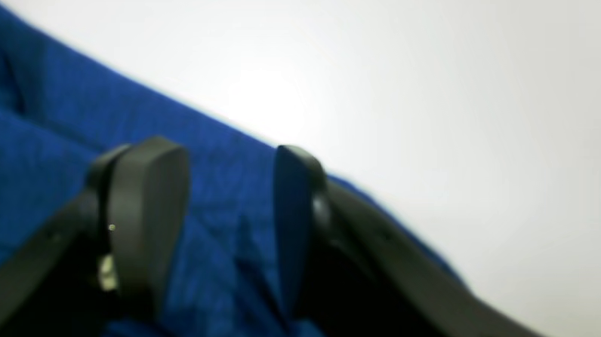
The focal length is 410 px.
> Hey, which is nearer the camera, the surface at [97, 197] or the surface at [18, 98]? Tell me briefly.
Should be the surface at [97, 197].
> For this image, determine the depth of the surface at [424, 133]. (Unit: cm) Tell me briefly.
Close to 20.5 cm.
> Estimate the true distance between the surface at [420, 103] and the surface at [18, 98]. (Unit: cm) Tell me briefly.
About 18.3 cm, straight-line.
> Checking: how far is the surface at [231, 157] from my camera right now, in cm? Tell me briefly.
About 18.4 cm from the camera.
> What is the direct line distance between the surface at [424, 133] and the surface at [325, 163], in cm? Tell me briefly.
approx 5.0 cm
